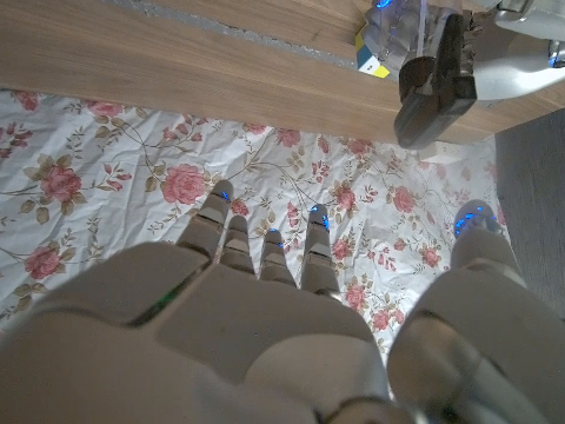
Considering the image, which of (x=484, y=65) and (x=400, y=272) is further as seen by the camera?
(x=400, y=272)

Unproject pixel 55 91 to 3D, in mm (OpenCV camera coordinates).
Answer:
(-373, -185, 507)

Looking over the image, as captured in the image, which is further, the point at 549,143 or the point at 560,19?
the point at 549,143

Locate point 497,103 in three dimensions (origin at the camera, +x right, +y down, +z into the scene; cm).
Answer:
(50.3, -23.6, 56.0)

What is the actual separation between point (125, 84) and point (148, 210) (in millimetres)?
204

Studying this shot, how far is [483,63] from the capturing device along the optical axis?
0.214 metres

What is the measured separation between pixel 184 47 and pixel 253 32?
0.339ft

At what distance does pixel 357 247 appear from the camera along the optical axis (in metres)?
0.659

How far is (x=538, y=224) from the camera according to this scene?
1440 millimetres

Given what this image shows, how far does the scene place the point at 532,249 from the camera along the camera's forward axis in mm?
1465

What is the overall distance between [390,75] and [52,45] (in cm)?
50.2

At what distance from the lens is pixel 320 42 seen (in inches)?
15.37

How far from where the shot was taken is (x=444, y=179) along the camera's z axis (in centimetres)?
86.3

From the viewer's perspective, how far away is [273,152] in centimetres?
65.2

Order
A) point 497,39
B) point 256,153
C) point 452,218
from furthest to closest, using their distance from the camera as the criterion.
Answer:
point 452,218 → point 256,153 → point 497,39

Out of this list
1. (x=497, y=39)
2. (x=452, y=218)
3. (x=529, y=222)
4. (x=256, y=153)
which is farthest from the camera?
(x=529, y=222)

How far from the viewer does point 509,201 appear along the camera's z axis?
5.175 feet

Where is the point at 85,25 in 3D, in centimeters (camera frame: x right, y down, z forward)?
(-23.7, -21.1, 36.9)

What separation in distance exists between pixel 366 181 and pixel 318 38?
0.400m

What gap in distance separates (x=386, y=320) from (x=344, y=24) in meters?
0.616

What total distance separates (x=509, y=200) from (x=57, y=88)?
217.9cm

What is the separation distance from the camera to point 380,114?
0.608 metres
